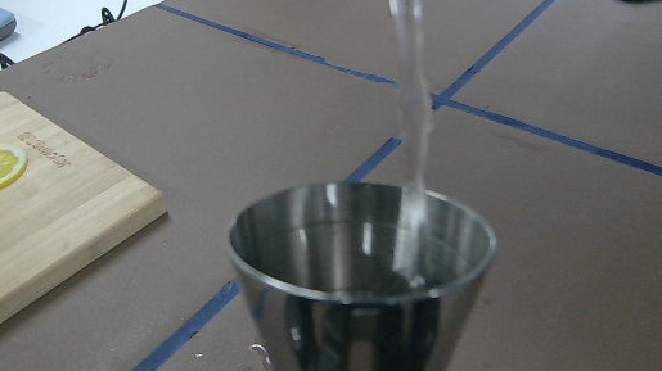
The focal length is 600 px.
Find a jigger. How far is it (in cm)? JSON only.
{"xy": [357, 335], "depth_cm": 14.7}
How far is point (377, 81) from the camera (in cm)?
56.2
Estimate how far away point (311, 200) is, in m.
0.198
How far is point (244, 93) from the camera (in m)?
0.556
